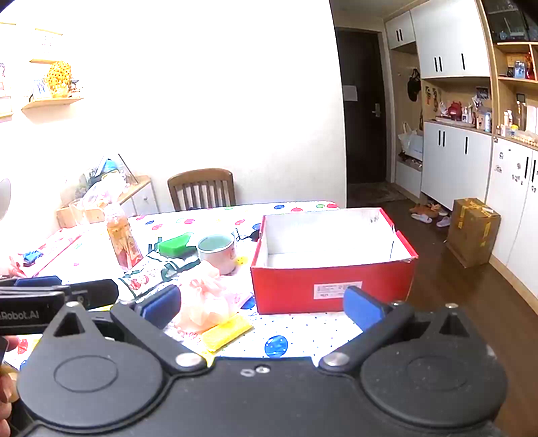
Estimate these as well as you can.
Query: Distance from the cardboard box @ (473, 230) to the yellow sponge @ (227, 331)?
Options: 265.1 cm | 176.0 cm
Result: 176.0 cm
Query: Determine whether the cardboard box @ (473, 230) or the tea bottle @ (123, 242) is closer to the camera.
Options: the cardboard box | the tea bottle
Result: the tea bottle
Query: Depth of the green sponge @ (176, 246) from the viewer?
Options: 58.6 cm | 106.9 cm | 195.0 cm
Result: 58.6 cm
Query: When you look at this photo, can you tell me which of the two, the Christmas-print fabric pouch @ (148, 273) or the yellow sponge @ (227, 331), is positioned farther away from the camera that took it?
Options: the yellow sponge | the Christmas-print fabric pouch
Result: the Christmas-print fabric pouch
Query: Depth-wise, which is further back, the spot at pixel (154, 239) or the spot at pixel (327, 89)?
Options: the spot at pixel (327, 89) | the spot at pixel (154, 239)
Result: the spot at pixel (327, 89)
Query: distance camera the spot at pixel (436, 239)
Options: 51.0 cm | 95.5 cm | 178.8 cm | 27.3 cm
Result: 178.8 cm
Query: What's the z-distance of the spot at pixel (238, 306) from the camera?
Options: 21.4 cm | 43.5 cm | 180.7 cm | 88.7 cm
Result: 43.5 cm
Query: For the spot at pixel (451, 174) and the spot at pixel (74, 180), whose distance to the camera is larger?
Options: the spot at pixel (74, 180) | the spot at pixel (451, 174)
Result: the spot at pixel (451, 174)
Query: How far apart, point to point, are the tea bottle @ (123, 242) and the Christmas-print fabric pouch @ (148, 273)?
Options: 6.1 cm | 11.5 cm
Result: 11.5 cm
